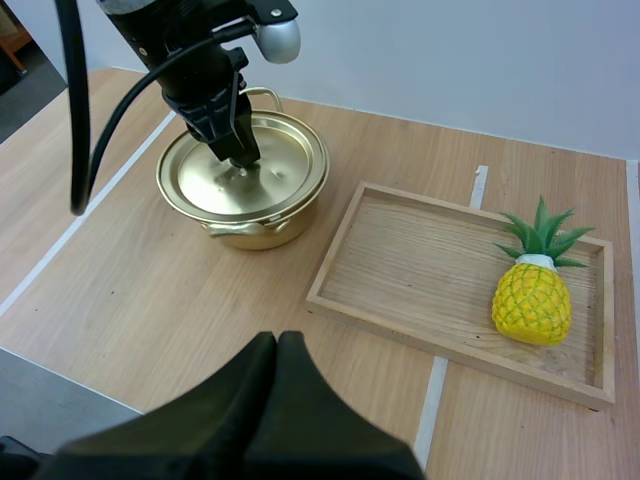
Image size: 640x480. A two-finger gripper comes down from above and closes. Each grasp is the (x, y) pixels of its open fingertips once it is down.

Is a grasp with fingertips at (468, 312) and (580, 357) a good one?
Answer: No

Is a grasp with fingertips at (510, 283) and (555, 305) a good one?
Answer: No

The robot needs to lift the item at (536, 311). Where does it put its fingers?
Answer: [[487, 291], [585, 271]]

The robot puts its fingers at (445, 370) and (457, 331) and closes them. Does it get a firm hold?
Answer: Yes

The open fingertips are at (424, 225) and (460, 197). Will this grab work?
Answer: No

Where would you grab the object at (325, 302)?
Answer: [[438, 364], [446, 331]]

